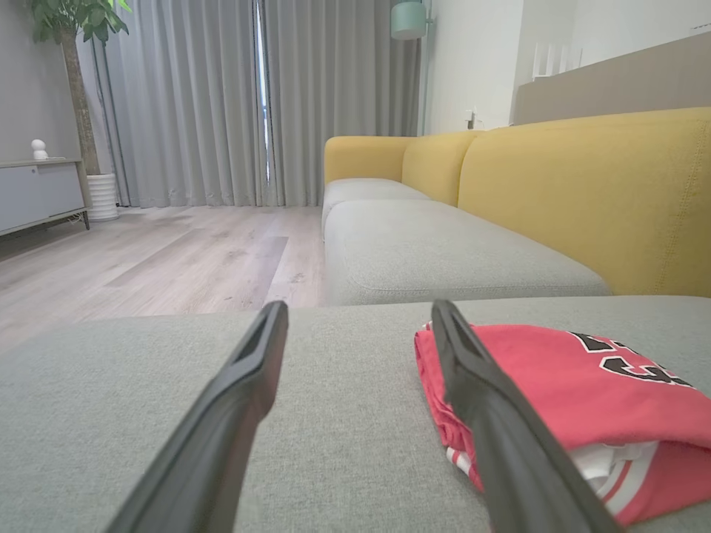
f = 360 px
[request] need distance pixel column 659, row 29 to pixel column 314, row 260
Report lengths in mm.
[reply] 1674
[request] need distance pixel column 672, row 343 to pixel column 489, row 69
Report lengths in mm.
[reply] 2066
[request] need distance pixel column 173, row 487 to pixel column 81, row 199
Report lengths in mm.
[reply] 3132
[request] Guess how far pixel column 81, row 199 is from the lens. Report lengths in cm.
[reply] 250.3
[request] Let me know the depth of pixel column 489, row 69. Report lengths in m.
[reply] 2.020
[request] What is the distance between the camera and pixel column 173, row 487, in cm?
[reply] 5.2
